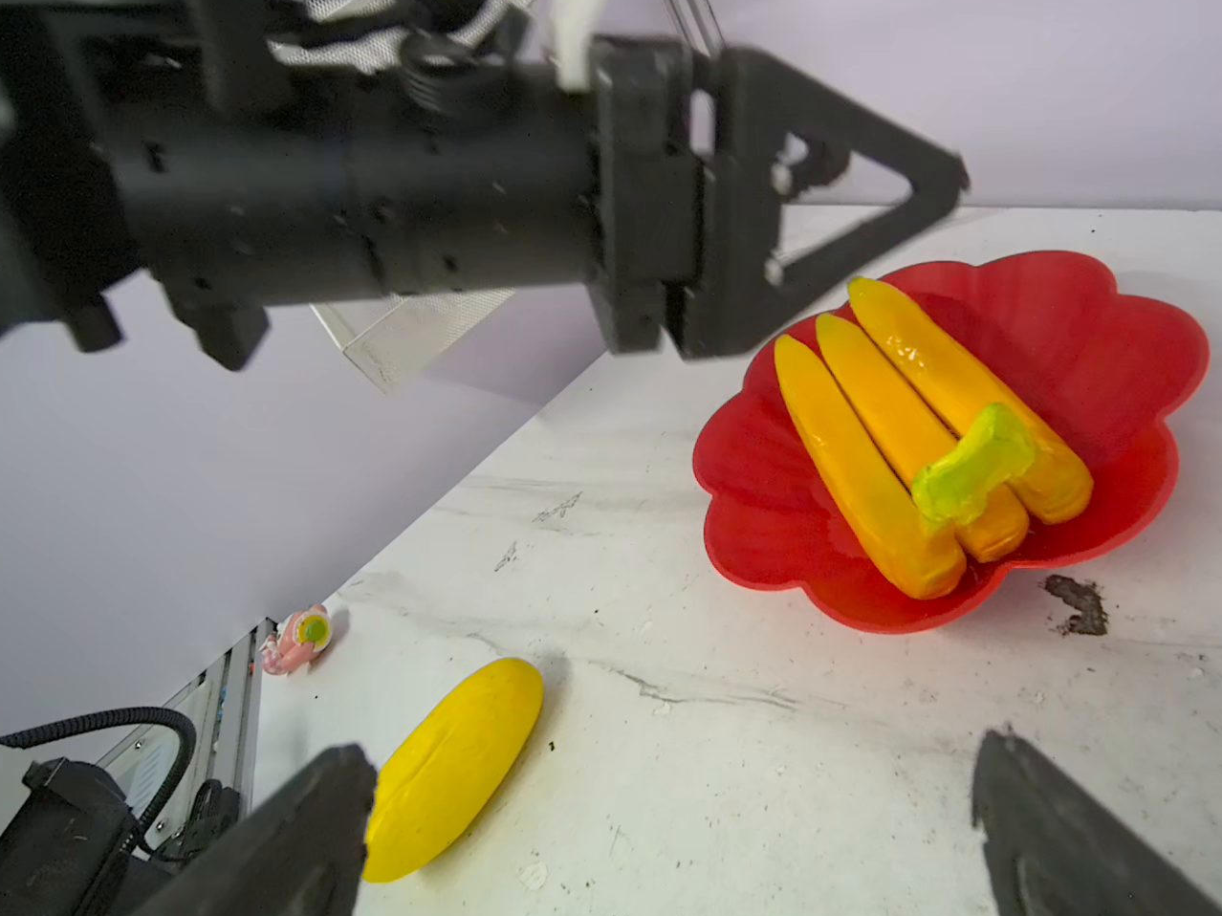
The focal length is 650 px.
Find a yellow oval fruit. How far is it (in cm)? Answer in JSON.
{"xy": [449, 764], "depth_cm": 33.6}
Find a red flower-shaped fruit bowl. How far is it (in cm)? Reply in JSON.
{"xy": [1106, 358], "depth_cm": 32.0}
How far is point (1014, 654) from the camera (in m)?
0.276
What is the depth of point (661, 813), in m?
0.305
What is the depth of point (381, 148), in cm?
14.7
